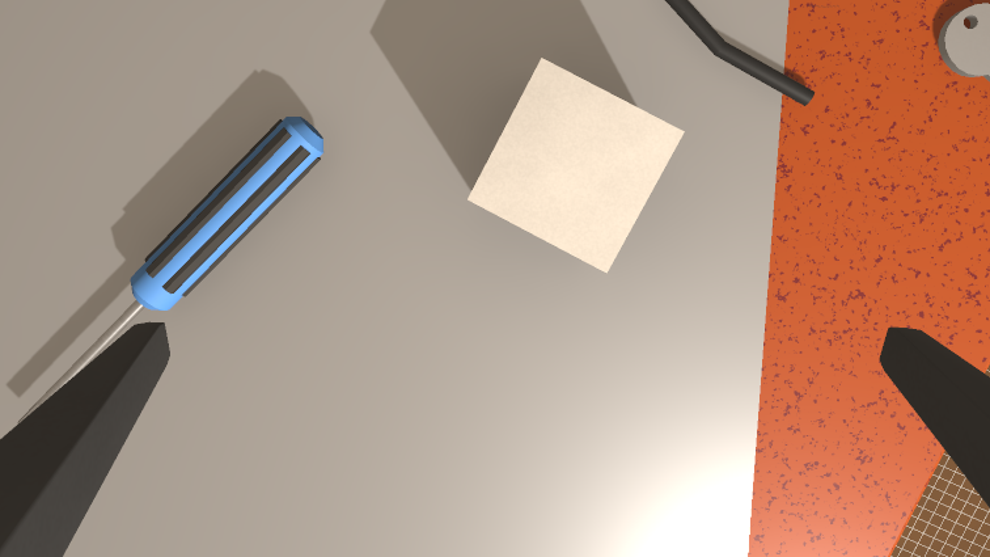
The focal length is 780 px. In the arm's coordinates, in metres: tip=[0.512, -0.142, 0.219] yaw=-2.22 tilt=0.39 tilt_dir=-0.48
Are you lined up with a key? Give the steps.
Key: pixel (978, 45)
Going straight down, the gripper lands at: (519, 261)
Offset right in the picture ≈ 0.134 m
Offset up in the picture ≈ 0.065 m
Picture right, in the arm's axes = (cos(yaw), sin(yaw)) = (cos(-2.22), sin(-2.22)) = (-0.605, -0.797)
Picture up, in the arm's axes = (-sin(yaw), cos(yaw)) = (0.797, -0.605)
Move = offset right × picture right + offset up × picture up = 0.134 × (-0.605, -0.797) + 0.065 × (0.797, -0.605) = (-0.029, -0.146) m
New position = tip + move = (0.512, -0.142) + (-0.029, -0.146) = (0.483, -0.288) m
Distance to move = √((-0.029)² + (-0.146)²) = 0.149 m
Lined up (within 0.02 m)? 0.149 ≥ 0.02, so no
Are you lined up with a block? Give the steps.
Block: pixel (575, 165)
Going straight down, the gripper lands at: (519, 261)
Offset right in the picture ≈ 0.014 m
Offset up in the picture ≈ 0.028 m
Picture right, in the arm's axes = (cos(yaw), sin(yaw)) = (cos(-2.22), sin(-2.22)) = (-0.605, -0.797)
Picture up, in the arm's axes = (-sin(yaw), cos(yaw)) = (0.797, -0.605)
Move = offset right × picture right + offset up × picture up = 0.014 × (-0.605, -0.797) + 0.028 × (0.797, -0.605) = (0.014, -0.028) m
New position = tip + move = (0.512, -0.142) + (0.014, -0.028) = (0.526, -0.170) m
Distance to move = √(0.014² + (-0.028)²) = 0.031 m
Lined up (within 0.02 m)? 0.031 ≥ 0.02, so no
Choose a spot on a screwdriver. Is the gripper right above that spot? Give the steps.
Screwdriver: pixel (214, 227)
Going straight down, the gripper lands at: (519, 261)
Offset right in the picture ≈ -0.093 m
Offset up in the picture ≈ 0.010 m
Picture right, in the arm's axes = (cos(yaw), sin(yaw)) = (cos(-2.22), sin(-2.22)) = (-0.605, -0.797)
Picture up, in the arm's axes = (-sin(yaw), cos(yaw)) = (0.797, -0.605)
Move = offset right × picture right + offset up × picture up = -0.093 × (-0.605, -0.797) + 0.010 × (0.797, -0.605) = (0.064, 0.068) m
New position = tip + move = (0.512, -0.142) + (0.064, 0.068) = (0.576, -0.074) m
Distance to move = √(0.064² + 0.068²) = 0.093 m
Lined up (within 0.02 m)? 0.093 ≥ 0.02, so no
